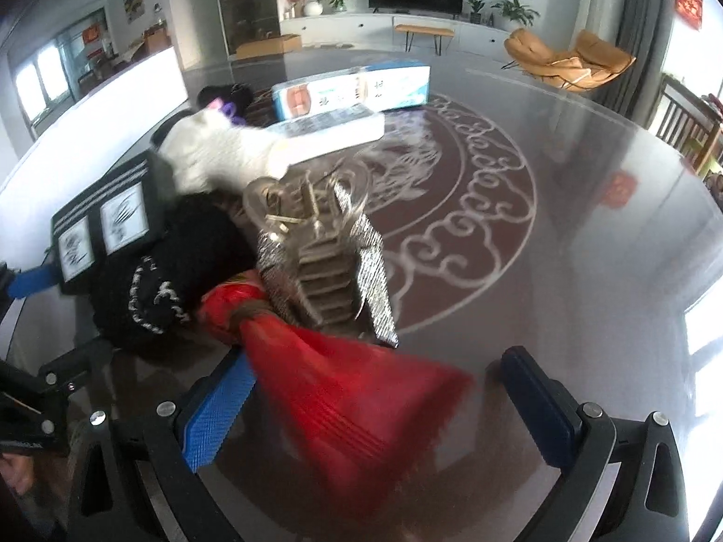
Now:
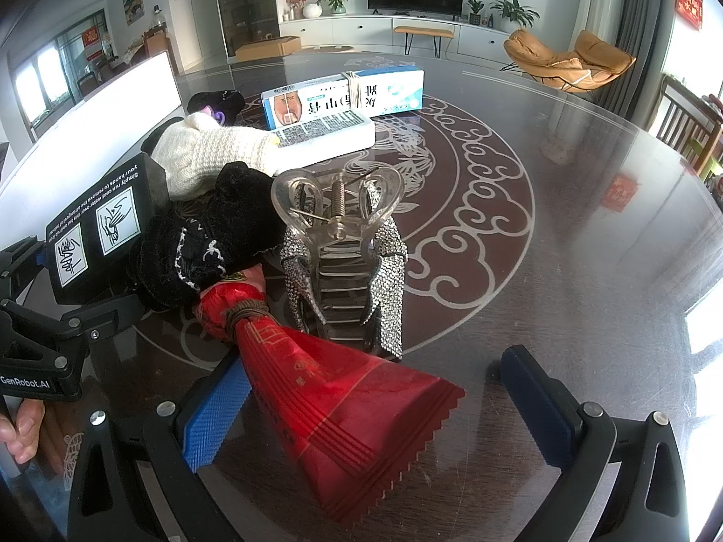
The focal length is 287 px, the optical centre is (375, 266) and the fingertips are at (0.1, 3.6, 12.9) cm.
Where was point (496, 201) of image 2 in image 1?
[499, 189]
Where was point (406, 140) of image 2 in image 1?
[412, 132]
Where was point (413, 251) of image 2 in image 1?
[422, 234]
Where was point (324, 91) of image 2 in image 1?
[333, 85]
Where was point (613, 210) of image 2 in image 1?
[612, 207]
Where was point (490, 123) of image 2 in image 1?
[492, 118]
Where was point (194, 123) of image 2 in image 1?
[202, 119]
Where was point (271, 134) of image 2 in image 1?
[279, 129]
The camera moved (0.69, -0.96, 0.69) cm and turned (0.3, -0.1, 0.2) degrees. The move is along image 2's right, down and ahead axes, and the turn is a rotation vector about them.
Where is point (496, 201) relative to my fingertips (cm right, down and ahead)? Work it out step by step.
Match in image 1: (499, 189)
Lens distortion: too large to triangulate
Depth ≈ 18.1 cm
Right of the camera ≈ 8.3 cm
Down from the camera ≈ -4.5 cm
Offset = (right, down, depth) − fingertips = (8.3, -4.5, 18.1) − (0.1, 3.6, 12.9) = (8.2, -8.1, 5.2) cm
Between the fingers? no
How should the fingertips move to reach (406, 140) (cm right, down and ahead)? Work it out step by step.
Match in image 1: (412, 132)
Lens distortion: small
With the camera's turn undone = (412, 132) rotated by (-0.3, 0.1, -0.2) degrees = (412, 134)
Disparity in x = 412 − 406 = 6 px, too small to triangulate
Depth ≈ 22.5 cm
Right of the camera ≈ 2.6 cm
Down from the camera ≈ -10.7 cm
Offset = (right, down, depth) − fingertips = (2.6, -10.7, 22.5) − (0.1, 3.6, 12.9) = (2.5, -14.3, 9.6) cm
Between the fingers? no
